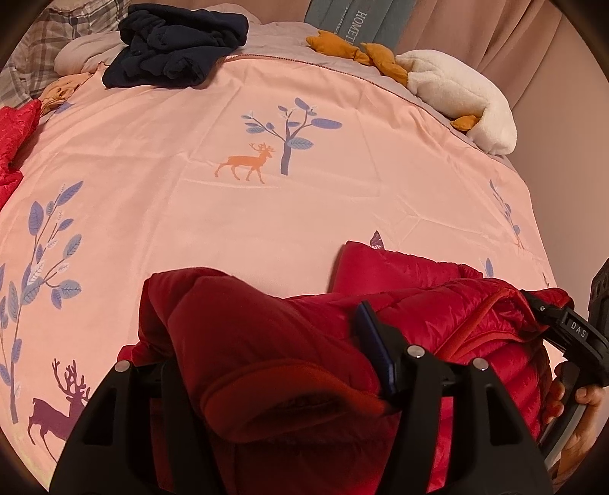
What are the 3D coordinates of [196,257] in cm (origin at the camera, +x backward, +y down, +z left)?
(-18.1, 0.8, 8.8)

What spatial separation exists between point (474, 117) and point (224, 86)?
0.67 metres

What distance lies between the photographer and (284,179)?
0.838ft

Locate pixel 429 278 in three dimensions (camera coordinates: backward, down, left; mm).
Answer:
(-212, 31, -129)

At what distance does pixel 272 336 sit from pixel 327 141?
318 mm

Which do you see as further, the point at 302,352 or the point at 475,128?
the point at 475,128

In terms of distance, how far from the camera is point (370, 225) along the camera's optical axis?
10.05 inches

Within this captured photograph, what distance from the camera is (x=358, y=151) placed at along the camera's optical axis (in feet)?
1.10

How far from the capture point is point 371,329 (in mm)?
93

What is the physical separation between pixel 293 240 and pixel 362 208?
0.335 feet

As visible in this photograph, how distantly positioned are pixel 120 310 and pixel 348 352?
0.17 metres

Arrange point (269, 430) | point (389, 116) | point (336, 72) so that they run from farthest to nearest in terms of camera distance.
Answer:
point (389, 116), point (336, 72), point (269, 430)

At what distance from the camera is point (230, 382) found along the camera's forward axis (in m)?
0.06

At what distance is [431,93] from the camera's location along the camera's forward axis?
494 mm

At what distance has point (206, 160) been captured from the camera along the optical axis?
9.40 inches

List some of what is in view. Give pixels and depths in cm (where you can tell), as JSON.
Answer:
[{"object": "navy garment", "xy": [175, 46]}, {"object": "red sleeve", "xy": [243, 335], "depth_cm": 7.3}, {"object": "pink deer-print bedspread", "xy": [266, 213], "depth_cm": 22.3}]

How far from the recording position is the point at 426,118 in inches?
16.63

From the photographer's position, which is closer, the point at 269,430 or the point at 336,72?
the point at 269,430
